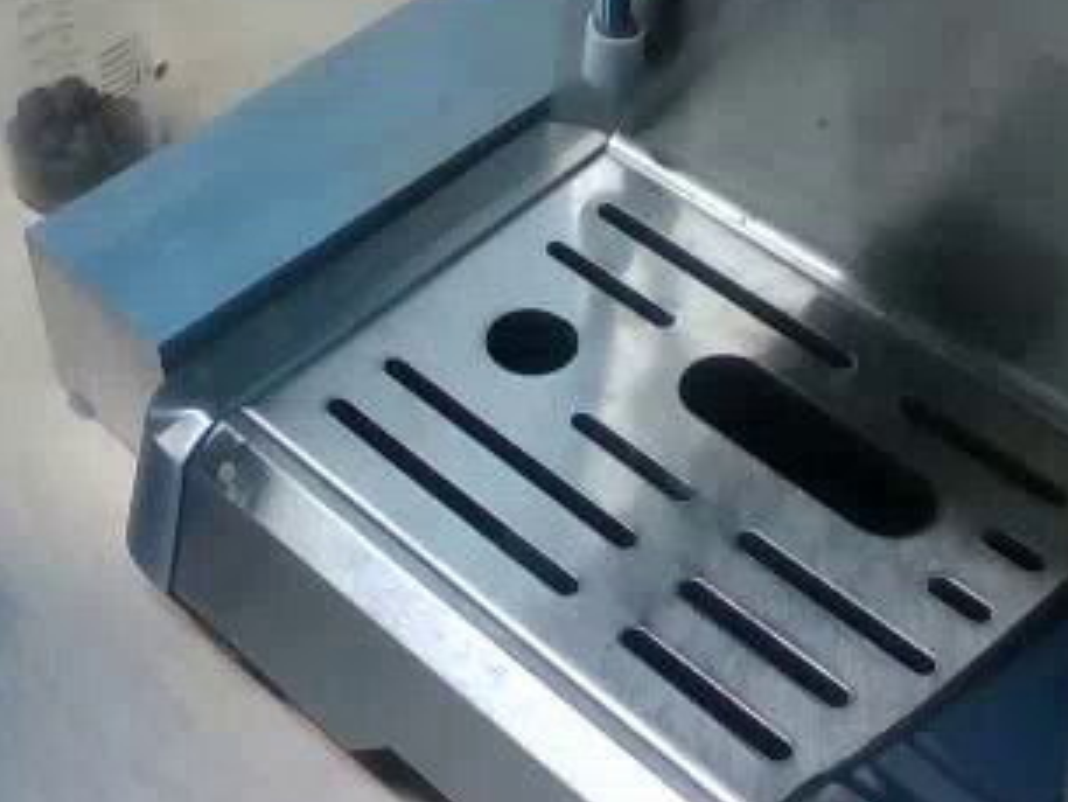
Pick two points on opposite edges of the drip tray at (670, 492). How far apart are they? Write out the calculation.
Real size ≈ 13.0 cm
Opposite edges: (420, 772), (815, 284)
Size in the image = √((815 - 420)² + (772 - 284)²) = 628 px
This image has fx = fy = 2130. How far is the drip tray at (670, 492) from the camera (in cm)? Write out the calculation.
Distance = focal length × real size / size in the image = 2130 × 13.0 / 628 = 44.1 cm
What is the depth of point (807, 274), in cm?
44.4
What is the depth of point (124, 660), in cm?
45.7
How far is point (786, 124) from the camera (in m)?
0.43
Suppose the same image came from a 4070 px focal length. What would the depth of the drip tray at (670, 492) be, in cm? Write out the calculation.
Distance = focal length × real size / size in the image = 4070 × 13.0 / 628 = 84.3 cm
